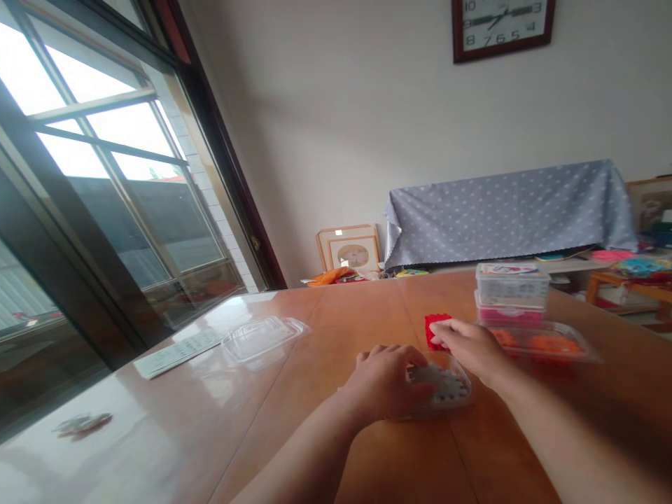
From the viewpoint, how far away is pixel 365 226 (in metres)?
1.72

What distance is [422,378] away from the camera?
12.15 inches

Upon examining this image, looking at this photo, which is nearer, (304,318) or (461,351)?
(461,351)

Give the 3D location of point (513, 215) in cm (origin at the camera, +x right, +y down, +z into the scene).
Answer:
(115.4, -31.7, 134.0)

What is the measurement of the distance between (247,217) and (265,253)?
0.37 metres

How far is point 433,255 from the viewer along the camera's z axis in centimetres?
147.8

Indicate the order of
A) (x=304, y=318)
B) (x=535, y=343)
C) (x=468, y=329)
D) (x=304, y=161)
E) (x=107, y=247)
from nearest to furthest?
(x=468, y=329), (x=535, y=343), (x=304, y=318), (x=107, y=247), (x=304, y=161)

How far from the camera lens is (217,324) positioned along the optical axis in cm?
80.5

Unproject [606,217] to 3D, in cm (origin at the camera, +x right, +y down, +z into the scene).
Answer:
(170.9, -29.3, 123.9)

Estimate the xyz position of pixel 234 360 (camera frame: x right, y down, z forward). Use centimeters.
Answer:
(-20.7, 30.0, 48.0)

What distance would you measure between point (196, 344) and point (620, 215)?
231.5 centimetres

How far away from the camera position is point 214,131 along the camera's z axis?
1.42m

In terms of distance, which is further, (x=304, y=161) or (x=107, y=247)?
(x=304, y=161)

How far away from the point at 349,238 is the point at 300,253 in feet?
1.45

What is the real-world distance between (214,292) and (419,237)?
1833mm

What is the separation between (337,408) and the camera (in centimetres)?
23.6

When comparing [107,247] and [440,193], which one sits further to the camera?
[440,193]

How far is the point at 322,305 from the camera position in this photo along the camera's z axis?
2.589 feet

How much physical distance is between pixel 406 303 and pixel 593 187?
1571 millimetres

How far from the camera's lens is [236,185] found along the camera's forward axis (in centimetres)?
153.0

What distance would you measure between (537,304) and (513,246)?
134.8 centimetres

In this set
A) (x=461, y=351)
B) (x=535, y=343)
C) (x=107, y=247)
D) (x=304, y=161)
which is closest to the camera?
(x=461, y=351)

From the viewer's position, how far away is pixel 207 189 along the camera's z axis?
67.06 inches
